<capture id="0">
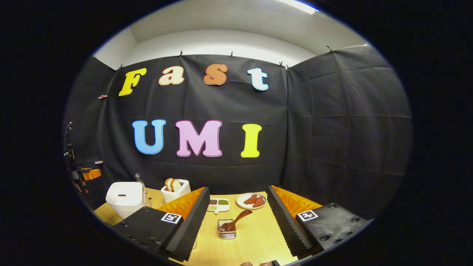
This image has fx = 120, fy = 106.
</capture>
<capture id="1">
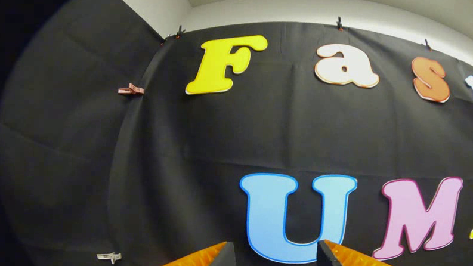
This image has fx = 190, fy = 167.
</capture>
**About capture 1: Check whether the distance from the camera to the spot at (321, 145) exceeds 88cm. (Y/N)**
N.

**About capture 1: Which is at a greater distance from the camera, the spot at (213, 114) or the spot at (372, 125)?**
The spot at (213, 114).

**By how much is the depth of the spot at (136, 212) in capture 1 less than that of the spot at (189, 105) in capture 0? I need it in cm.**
29.2cm.

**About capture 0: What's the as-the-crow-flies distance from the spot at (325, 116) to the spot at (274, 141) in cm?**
50.0cm.

